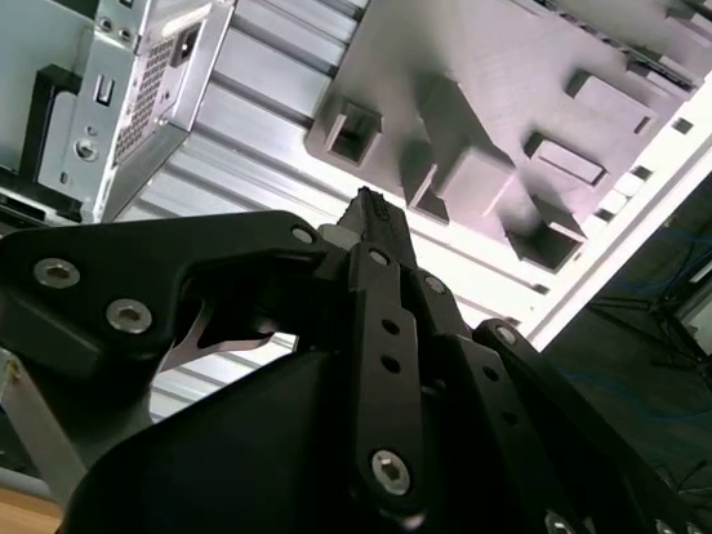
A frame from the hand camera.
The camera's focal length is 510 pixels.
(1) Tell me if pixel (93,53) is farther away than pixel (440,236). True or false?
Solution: false
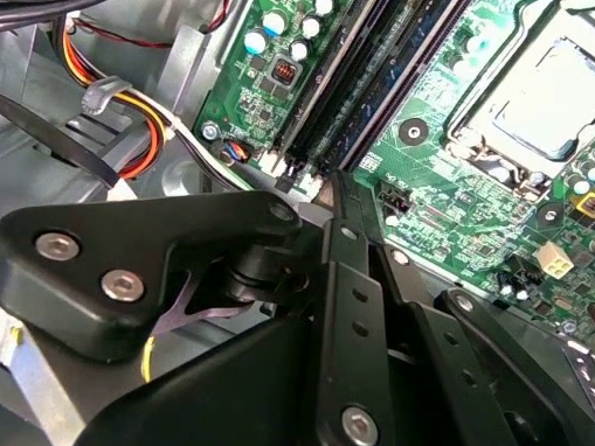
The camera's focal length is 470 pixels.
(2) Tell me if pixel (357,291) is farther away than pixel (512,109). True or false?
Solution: false
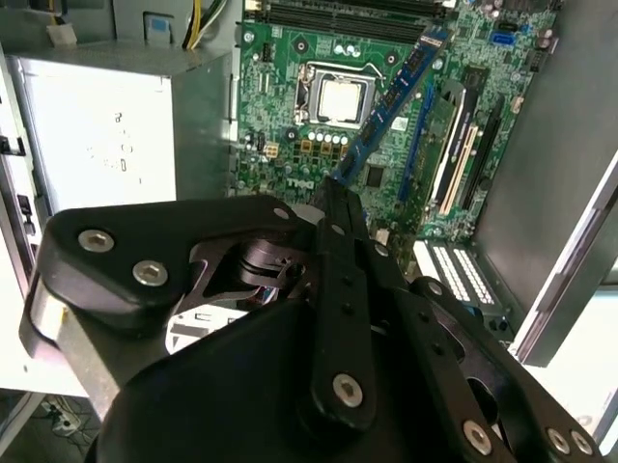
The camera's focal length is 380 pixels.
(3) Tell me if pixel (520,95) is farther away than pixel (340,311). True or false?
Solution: true
